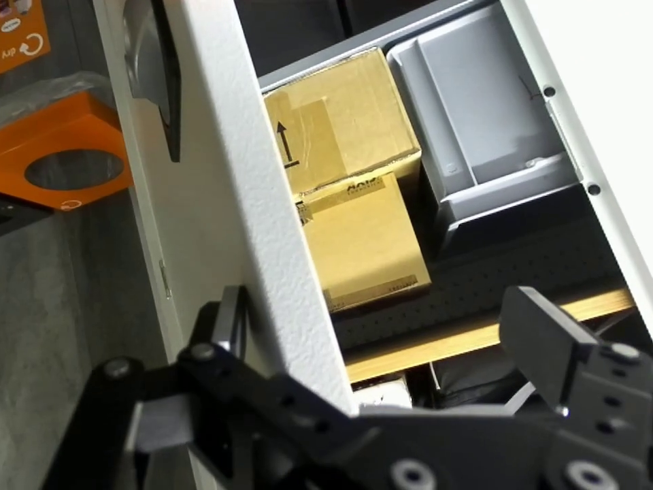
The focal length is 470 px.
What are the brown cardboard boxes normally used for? Packing and storing things
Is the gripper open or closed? Open
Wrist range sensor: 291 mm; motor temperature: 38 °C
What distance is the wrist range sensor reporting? The wrist range sensor is reporting 291 mm.
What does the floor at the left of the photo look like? Dark grey and fairly plain
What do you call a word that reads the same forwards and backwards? A word that reads the same in both directions is called a palindrome.
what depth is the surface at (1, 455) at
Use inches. 41.0 inches
